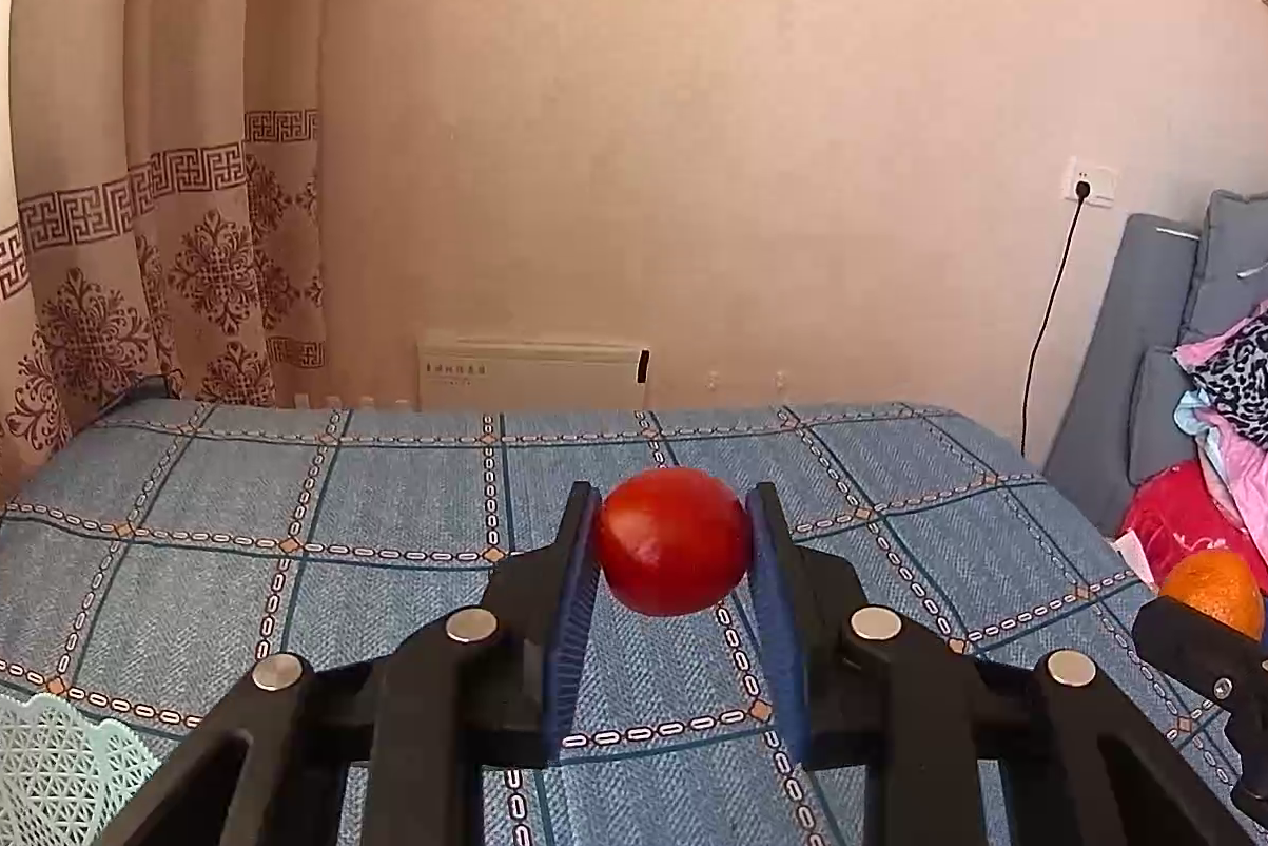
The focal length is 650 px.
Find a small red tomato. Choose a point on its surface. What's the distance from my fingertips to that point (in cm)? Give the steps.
Where the fingertips would meet: pixel (666, 511), depth ≈ 13.1 cm
Small red tomato: pixel (672, 537), depth ≈ 10.3 cm
Ahead = object depth - fingertip depth = 10.3 - 13.1 = -2.8 cm
Right of the fingertips ≈ 0.1 cm
Down from the fingertips ≈ -0.3 cm
Distance = √(ahead² + right² + down²) = √((-2.8)² + 0.1² + (-0.3)²) = 2.8 cm
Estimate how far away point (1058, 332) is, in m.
1.348
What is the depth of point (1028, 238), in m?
1.224
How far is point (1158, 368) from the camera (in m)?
1.154
